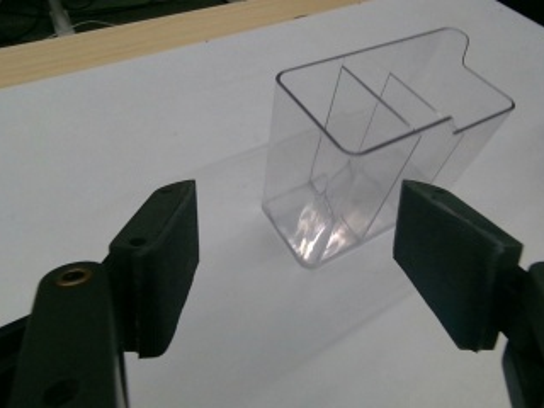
(1) How far back from the point at (96,323) is the point at (271,361) along the optical axis?
Solution: 133 millimetres.
(2) The point at (260,55) or the organizer seen at (376,160), farther from camera?
Solution: the point at (260,55)
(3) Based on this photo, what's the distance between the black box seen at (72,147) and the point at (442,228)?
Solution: The camera can't see the black box from here.
